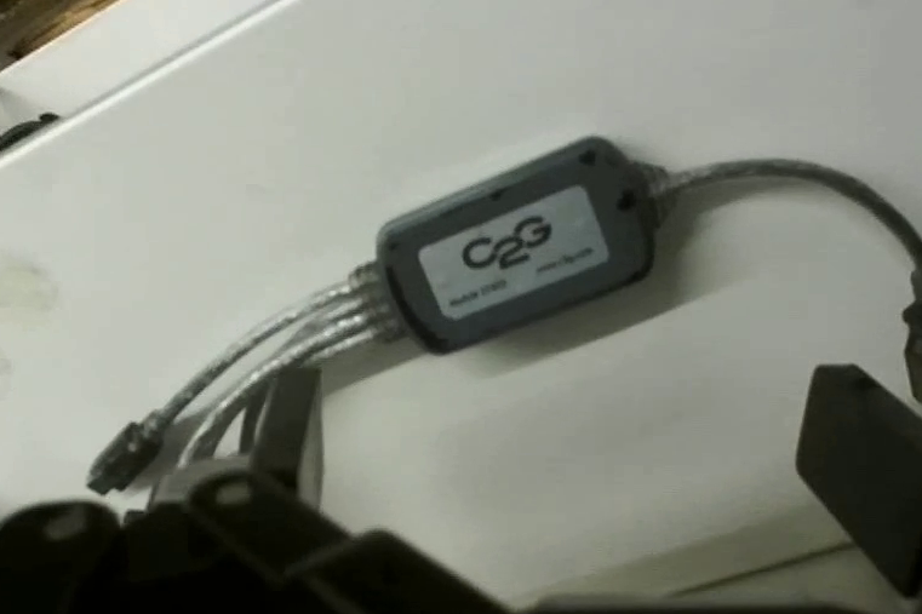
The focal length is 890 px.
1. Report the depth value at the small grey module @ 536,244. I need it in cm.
Somewhere near 18.6 cm.
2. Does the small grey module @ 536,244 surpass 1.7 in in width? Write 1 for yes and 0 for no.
0
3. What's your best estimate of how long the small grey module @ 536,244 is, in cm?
Around 3.8 cm long.
